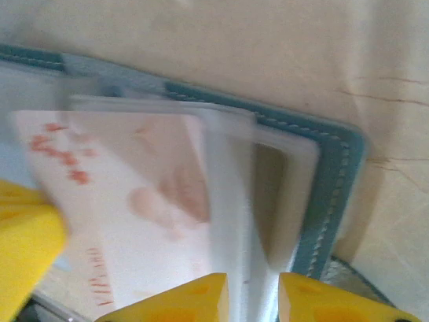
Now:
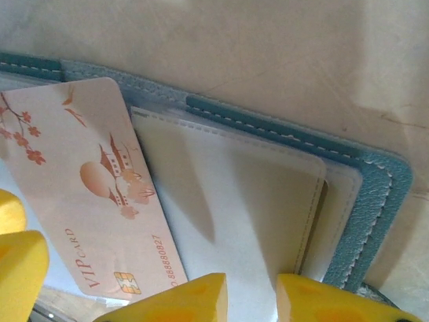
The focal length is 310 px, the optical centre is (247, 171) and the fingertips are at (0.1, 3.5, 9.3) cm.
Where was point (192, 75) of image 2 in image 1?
[171, 61]
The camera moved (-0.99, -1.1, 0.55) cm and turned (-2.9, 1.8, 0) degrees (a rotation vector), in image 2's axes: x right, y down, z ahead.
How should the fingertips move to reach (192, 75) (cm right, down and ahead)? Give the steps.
Match in image 1: (171, 61)
Lens distortion: small
With the camera's turn undone = (171, 61) rotated by (2.9, -1.8, 0) degrees = (159, 42)
Disparity in x = 159 − 192 = -33 px
Pixels from centre = 159 − 247 = -88 px
Depth = (focal length × move right − pixels from centre × move ahead) ÷ disparity = (310 × (-0.99) − (-88) × 0.55) ÷ (-33) = (-306.9 − (-48.4)) ÷ (-33) = -258.5 ÷ (-33) = 7.8 cm
Right of the camera = (x − centre x) × depth ÷ focal length = (192 − 247) × 7.8 ÷ 310 = -1.4 cm
Down from the camera = (y − centre y) × depth ÷ focal length = (75 − 171) × 7.8 ÷ 310 = -2.4 cm
Offset = (right, down, depth) − fingertips = (-1.4, -2.4, 7.8) − (0.1, 3.5, 9.3) = (-1.5, -5.9, -1.5) cm
Between the fingers? no
